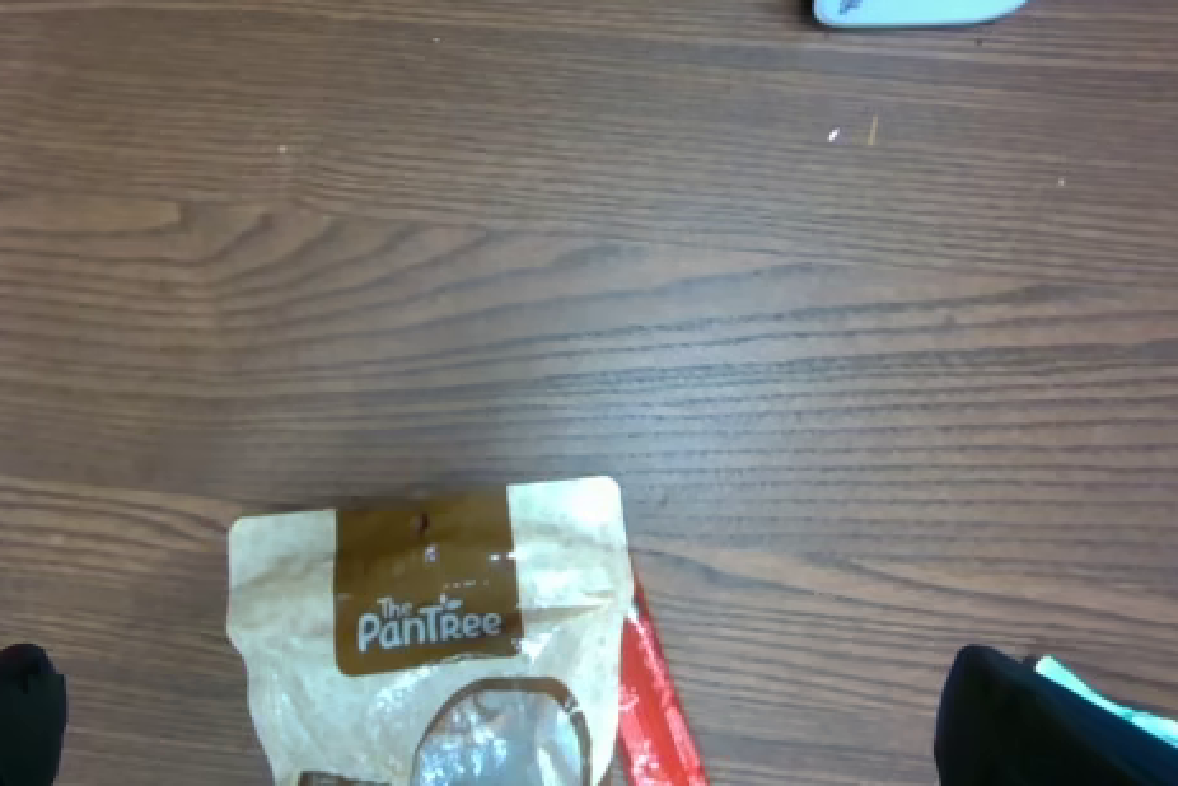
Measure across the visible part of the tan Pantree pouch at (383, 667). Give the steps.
Real size ≈ 14.2 cm
Opposite edges: (248, 667), (616, 667)
Size in pixels = 616 - 248 = 368 px
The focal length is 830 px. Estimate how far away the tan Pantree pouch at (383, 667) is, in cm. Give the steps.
Distance from the camera = focal length * real size / size in pixels = 830 * 14.2 / 368 = 32.0 cm
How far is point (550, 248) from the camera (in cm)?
34.6
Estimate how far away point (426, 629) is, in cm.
30.5
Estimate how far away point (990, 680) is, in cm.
8.3
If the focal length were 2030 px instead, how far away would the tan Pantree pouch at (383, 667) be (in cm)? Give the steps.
Distance from the camera = focal length * real size / size in pixels = 2030 * 14.2 / 368 = 78.3 cm
